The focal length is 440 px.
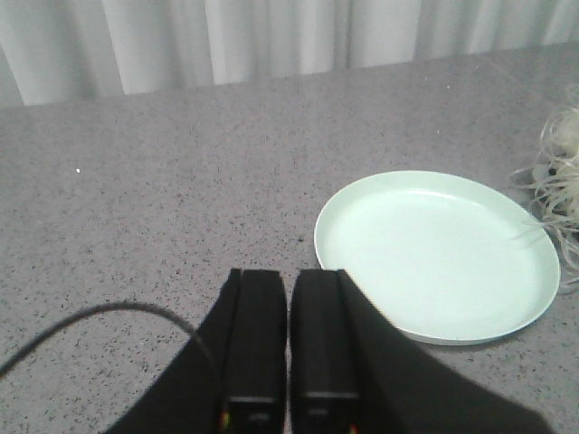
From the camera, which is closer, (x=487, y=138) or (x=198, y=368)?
(x=198, y=368)

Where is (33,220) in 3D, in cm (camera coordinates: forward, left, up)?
(42.3, 24.3, -2.2)

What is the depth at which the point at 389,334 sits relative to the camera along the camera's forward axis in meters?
0.082

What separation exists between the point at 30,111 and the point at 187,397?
2.121 feet

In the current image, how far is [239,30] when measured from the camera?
2.032 ft

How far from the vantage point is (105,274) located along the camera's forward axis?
365 millimetres

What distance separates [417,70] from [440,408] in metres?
0.685

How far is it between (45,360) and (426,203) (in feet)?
1.098

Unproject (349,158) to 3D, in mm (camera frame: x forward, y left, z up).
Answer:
(495, -66, 43)

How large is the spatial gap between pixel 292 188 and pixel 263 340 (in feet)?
1.208

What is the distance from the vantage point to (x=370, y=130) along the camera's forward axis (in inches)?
21.43

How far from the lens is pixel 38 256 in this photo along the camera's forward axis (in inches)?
15.12

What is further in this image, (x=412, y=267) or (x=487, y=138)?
(x=487, y=138)

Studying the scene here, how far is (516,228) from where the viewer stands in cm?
38.1

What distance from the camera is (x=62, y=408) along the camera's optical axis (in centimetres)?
27.7

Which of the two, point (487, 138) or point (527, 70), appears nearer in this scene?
point (487, 138)

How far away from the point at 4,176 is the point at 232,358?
0.503 metres

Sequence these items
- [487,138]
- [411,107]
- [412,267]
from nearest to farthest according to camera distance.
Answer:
1. [412,267]
2. [487,138]
3. [411,107]

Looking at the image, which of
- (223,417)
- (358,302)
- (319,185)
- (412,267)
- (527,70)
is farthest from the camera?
(527,70)

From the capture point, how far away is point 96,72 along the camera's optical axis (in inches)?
25.11

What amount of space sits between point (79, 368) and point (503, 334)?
0.917 ft

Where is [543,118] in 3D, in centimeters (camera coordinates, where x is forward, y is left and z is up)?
(57.0, -32.3, 10.0)

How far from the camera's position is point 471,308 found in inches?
12.79
